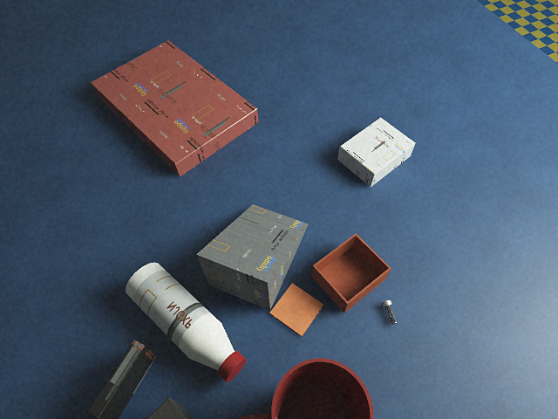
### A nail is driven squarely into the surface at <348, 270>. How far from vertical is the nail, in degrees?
0

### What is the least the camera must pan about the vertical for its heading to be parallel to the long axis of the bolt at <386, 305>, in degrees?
12

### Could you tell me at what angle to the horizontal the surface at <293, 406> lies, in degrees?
0

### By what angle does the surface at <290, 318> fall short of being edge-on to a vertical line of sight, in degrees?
90

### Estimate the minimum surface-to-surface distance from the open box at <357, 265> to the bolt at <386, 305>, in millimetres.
19

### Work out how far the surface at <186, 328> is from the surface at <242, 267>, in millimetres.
87

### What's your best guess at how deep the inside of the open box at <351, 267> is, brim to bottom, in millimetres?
30

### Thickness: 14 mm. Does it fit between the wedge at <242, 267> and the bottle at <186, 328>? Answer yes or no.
Yes.

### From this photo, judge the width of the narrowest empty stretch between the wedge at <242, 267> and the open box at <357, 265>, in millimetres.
30

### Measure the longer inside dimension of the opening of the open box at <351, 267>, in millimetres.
64

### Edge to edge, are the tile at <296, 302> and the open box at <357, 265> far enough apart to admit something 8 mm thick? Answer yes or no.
Yes.

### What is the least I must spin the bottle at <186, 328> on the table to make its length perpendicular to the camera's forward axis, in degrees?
42

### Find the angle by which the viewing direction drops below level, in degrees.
58

